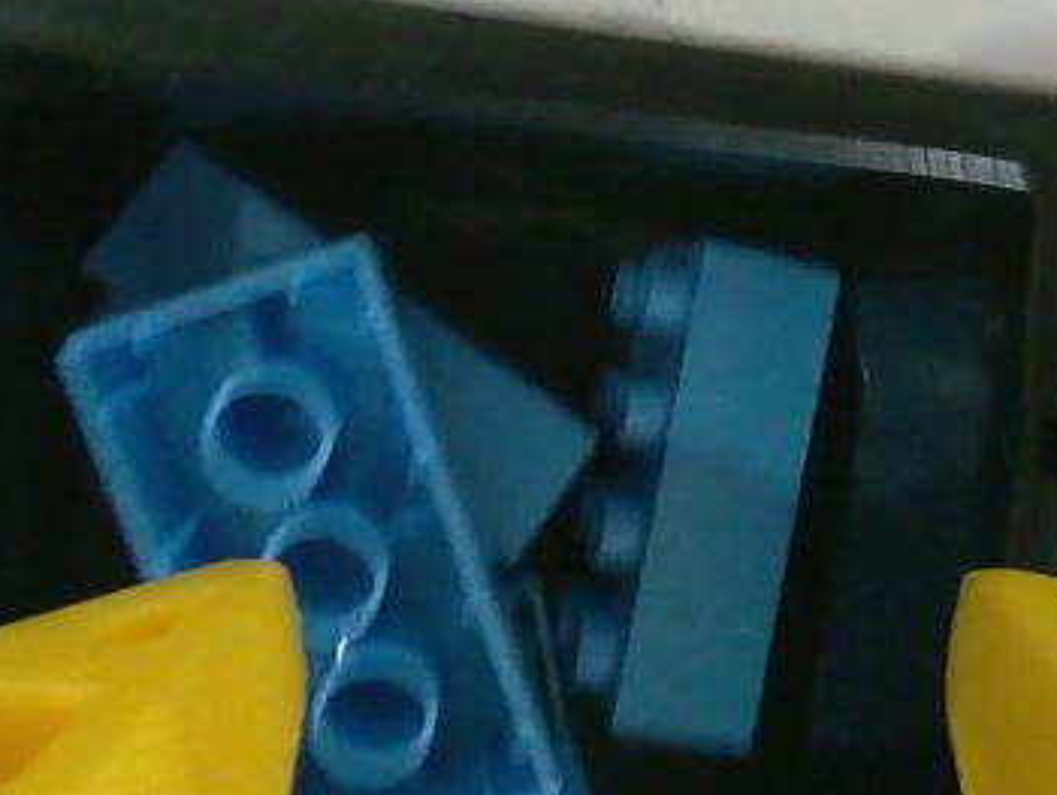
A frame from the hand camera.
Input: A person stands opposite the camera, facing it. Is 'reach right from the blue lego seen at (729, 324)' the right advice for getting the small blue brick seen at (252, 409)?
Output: yes
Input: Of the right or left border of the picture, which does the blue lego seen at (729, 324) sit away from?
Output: left
